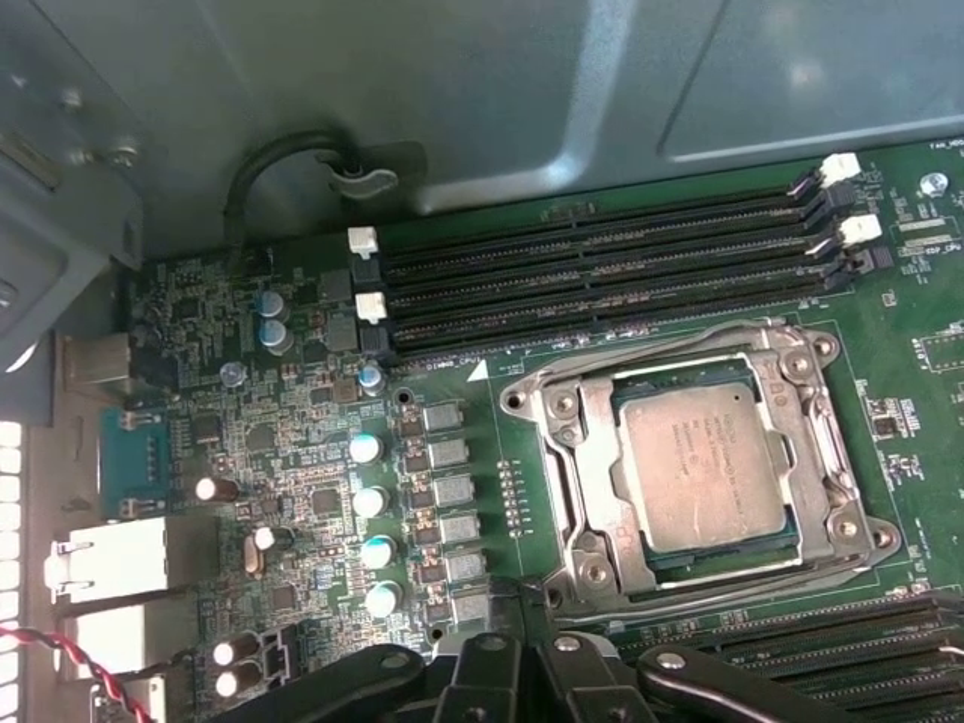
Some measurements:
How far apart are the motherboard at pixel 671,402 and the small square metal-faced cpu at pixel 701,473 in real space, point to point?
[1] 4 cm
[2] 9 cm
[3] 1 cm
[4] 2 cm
4

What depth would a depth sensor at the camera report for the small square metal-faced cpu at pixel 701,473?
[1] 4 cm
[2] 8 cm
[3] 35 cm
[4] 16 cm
4

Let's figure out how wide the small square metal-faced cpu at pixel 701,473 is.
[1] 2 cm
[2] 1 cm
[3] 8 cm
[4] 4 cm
4

